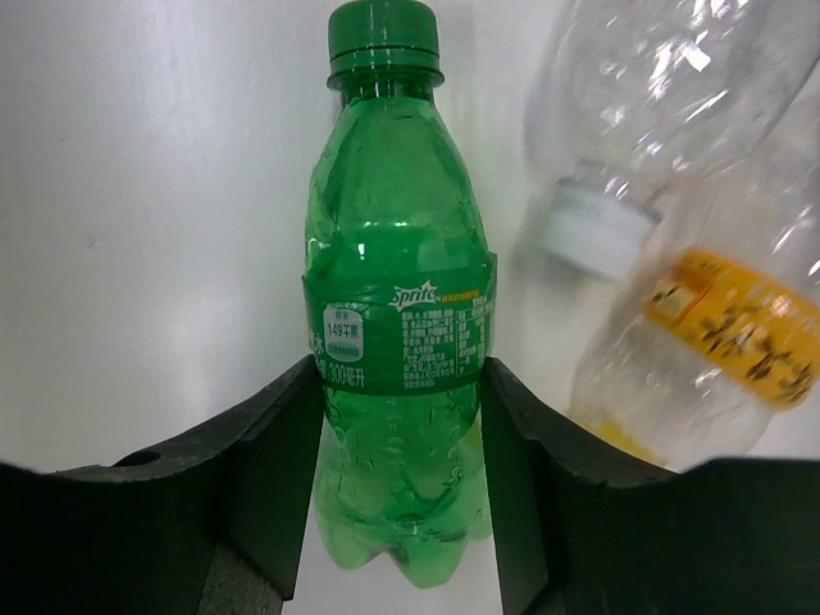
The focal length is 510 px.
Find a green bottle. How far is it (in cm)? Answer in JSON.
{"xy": [397, 256], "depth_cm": 11.8}
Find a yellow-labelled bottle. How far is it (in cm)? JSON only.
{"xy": [724, 327], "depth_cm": 14.3}
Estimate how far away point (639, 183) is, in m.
0.178
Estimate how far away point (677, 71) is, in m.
0.171
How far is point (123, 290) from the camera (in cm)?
17.4
